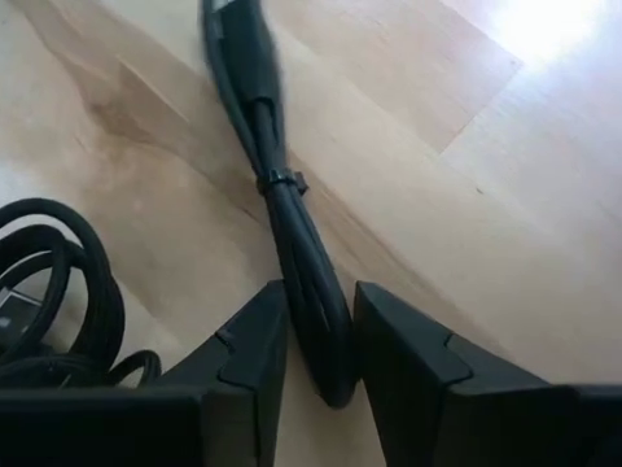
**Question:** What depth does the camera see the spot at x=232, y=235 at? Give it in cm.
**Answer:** 11.5cm

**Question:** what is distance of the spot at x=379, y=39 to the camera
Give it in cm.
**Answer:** 13.7cm

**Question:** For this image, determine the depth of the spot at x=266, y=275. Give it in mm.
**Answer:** 113mm

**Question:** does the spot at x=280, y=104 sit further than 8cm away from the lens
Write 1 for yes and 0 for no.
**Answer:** 1

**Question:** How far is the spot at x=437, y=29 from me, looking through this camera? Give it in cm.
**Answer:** 13.9cm

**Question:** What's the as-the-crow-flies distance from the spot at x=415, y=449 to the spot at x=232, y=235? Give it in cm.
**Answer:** 6.9cm

